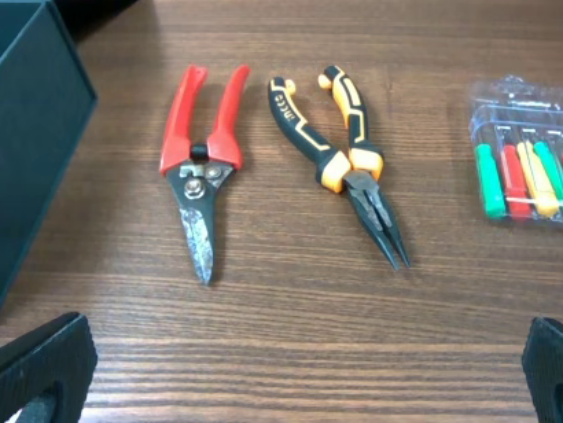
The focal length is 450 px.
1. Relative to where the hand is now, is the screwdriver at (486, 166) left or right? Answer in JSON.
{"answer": "right"}
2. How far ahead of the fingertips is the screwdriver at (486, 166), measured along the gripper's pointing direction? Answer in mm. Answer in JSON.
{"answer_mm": 180}
